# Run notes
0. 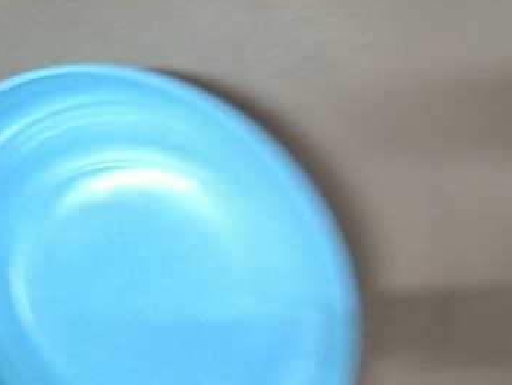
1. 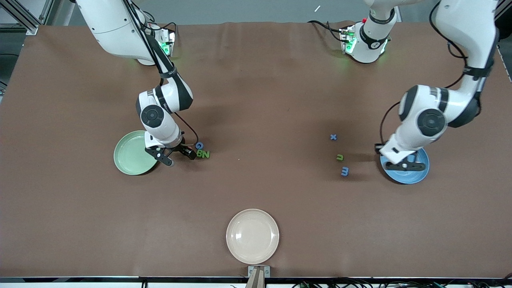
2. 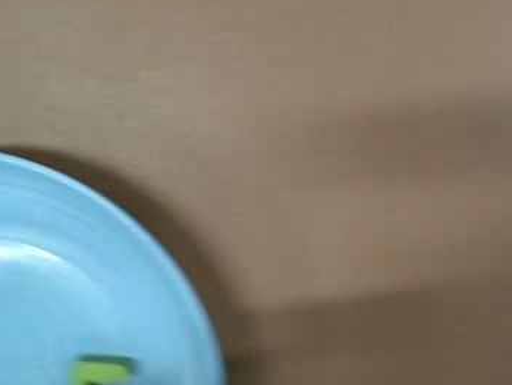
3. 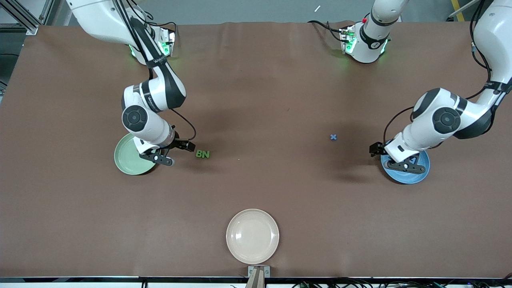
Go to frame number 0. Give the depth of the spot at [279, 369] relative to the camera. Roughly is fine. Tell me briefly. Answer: 24 cm or so.
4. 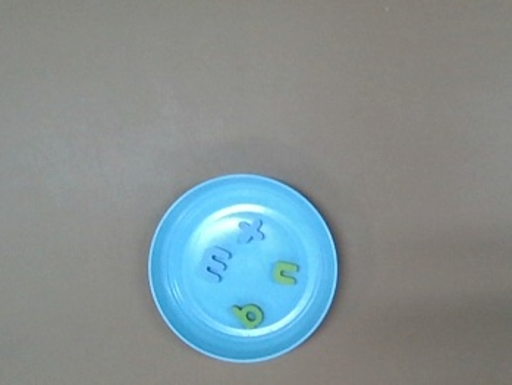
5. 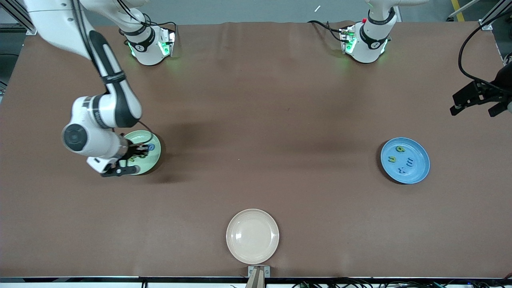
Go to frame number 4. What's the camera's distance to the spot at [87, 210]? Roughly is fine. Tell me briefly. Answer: 65 cm or so.
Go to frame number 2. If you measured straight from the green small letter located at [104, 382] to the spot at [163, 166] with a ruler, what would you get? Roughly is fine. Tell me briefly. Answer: Close to 9 cm.
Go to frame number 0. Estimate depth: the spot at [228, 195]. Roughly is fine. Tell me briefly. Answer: Around 23 cm.
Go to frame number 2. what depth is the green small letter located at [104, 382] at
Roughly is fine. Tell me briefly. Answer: It's about 25 cm away.
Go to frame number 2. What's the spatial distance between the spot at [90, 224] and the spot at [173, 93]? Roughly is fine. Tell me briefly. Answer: That's roughly 6 cm.
